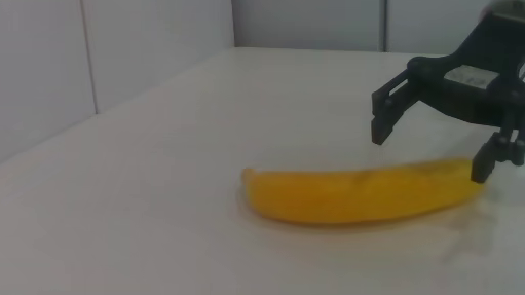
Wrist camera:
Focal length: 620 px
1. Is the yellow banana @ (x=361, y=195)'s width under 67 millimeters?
Yes.
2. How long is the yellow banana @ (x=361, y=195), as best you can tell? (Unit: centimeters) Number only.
17.1
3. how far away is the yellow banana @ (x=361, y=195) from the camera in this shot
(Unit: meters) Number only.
0.436
